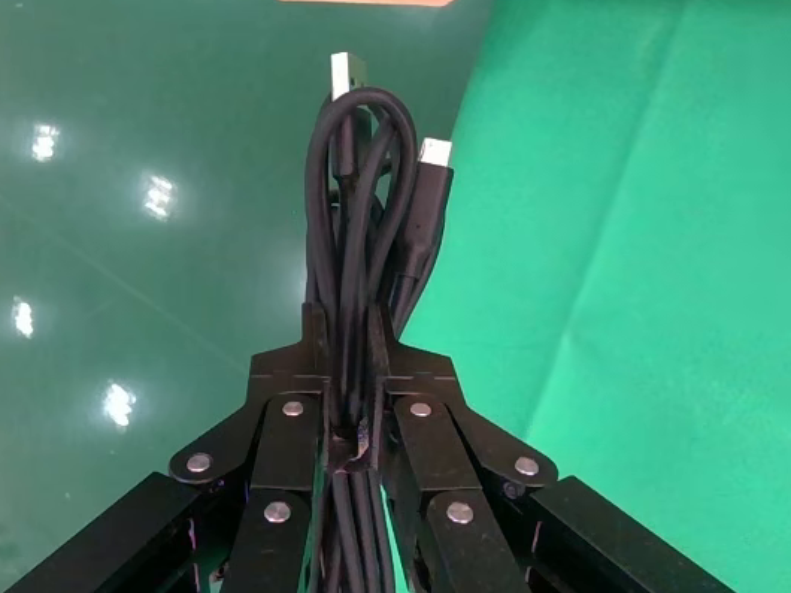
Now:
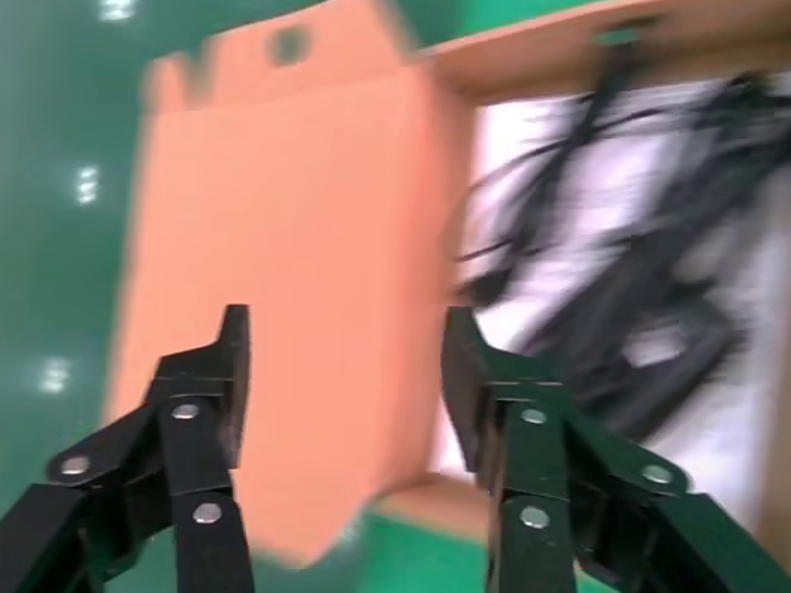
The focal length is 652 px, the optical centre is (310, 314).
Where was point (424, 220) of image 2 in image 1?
out of view
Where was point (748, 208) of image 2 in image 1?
out of view
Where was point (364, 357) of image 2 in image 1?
out of view
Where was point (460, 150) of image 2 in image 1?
out of view
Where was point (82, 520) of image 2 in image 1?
on the gripper
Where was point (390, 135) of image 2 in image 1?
out of view
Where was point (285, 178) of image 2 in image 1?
out of view
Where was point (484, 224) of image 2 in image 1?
out of view
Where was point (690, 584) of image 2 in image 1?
on the gripper
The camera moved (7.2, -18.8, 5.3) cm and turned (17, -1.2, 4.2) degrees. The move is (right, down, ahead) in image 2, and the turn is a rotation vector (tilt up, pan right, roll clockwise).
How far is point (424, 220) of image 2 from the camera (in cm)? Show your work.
Same point in image 1: out of view, so can't triangulate
Estimated depth ~ 31.5 cm
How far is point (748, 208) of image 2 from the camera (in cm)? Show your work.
Same point in image 1: out of view, so can't triangulate
Estimated depth ~ 25.7 cm
